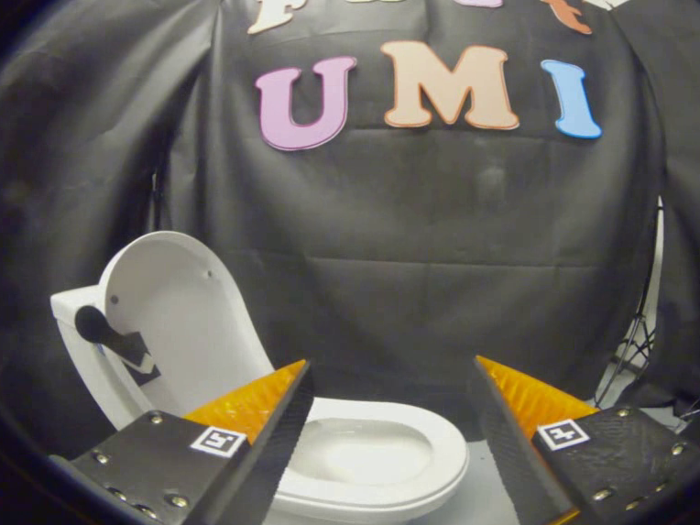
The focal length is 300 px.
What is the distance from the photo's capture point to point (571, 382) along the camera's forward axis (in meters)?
0.677

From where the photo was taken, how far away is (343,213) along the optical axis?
76.3 centimetres

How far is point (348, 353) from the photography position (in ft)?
2.703

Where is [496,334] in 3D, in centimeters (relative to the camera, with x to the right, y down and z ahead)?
(37.3, 22.1, 69.5)

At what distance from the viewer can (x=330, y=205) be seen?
76.9 centimetres

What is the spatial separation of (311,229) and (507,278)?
0.526 m

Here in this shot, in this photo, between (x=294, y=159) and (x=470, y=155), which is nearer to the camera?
(x=470, y=155)

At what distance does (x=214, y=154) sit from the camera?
82.8 centimetres

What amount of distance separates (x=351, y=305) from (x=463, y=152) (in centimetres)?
53.7

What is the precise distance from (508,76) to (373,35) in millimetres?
417

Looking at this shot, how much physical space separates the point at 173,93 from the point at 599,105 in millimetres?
1307

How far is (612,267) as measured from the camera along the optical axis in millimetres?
592

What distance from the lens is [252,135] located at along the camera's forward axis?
80.6 centimetres

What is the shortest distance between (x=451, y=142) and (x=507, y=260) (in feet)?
1.202

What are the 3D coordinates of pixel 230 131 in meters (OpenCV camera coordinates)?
(-0.394, -0.464, 0.817)

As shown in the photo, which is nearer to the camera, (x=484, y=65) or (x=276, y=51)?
(x=484, y=65)

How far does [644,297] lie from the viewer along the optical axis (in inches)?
25.50

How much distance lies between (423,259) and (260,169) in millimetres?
546

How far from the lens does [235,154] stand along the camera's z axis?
0.825 meters

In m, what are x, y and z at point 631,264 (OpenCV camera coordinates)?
(0.802, 0.017, 0.582)

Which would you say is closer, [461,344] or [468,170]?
[468,170]
